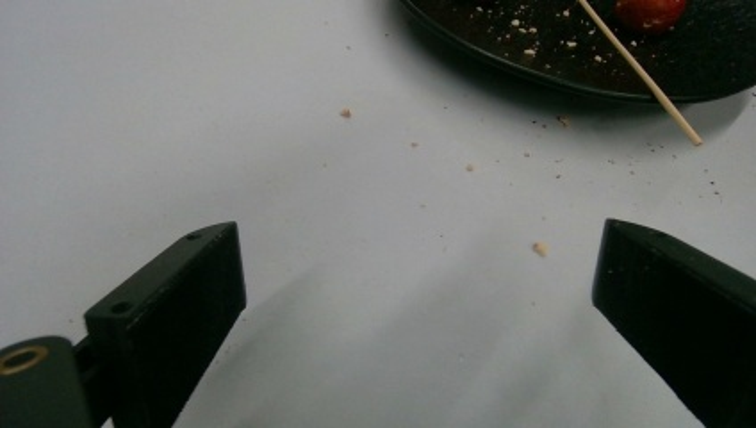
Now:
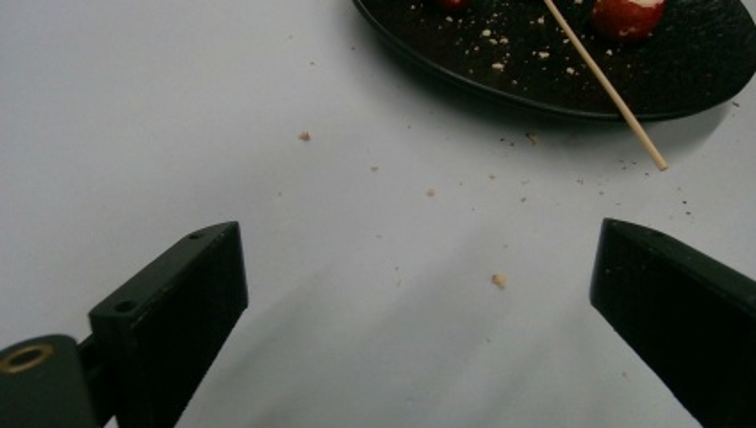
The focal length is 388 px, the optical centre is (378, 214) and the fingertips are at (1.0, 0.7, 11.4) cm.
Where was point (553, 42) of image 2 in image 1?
[579, 33]
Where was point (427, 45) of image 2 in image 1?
[462, 30]
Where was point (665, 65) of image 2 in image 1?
[689, 55]
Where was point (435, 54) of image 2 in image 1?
[471, 38]
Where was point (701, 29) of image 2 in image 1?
[721, 23]
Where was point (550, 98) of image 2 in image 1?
[582, 80]
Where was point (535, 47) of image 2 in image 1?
[563, 37]
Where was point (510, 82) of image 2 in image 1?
[543, 66]
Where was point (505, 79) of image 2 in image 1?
[538, 63]
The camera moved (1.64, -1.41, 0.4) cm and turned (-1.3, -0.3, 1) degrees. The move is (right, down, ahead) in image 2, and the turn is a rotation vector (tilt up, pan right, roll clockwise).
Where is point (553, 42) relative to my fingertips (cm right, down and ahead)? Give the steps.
Same point in image 1: (579, 33)
Lens distortion: small
With the camera's turn undone = (579, 33) rotated by (1.3, 0.3, -1) degrees = (581, 18)
Parallax in x = 581 - 553 = 28 px
Pixels from centre = 581 - 378 = 203 px
Depth = (focal length * move right - pixels from centre * move ahead) / parallax = (388 * 1.64 - 203 * 0.4) / 28 = (636.32 - 81.2) / 28 = 555.12 / 28 = 19.8 cm
Right of the camera = (x - centre x) * depth / focal length = (553 - 378) * 19.8 / 388 = 8.9 cm
Down from the camera = (y - centre y) * depth / focal length = (42 - 214) * 19.8 / 388 = -8.8 cm
Offset = (right, down, depth) - fingertips = (8.9, -8.8, 19.8) - (1.0, 0.7, 11.4) = (7.9, -9.5, 8.4) cm
Would closing now pinch that exact spot? no
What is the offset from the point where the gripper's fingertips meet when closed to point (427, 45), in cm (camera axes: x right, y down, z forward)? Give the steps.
Same point in image 1: (462, 30)
Lens distortion: small
With the camera's turn undone = (462, 30) rotated by (1.3, 0.3, -1) degrees = (462, 17)
Parallax in x = 462 - 427 = 35 px
Pixels from centre = 462 - 378 = 84 px
Depth = (focal length * move right - pixels from centre * move ahead) / parallax = (388 * 1.64 - 84 * 0.4) / 35 = (636.32 - 33.6) / 35 = 602.72 / 35 = 17.2 cm
Right of the camera = (x - centre x) * depth / focal length = (427 - 378) * 17.2 / 388 = 2.2 cm
Down from the camera = (y - centre y) * depth / focal length = (45 - 214) * 17.2 / 388 = -7.5 cm
Offset = (right, down, depth) - fingertips = (2.2, -7.5, 17.2) - (1.0, 0.7, 11.4) = (1.2, -8.2, 5.8) cm
Would closing now pinch that exact spot? no
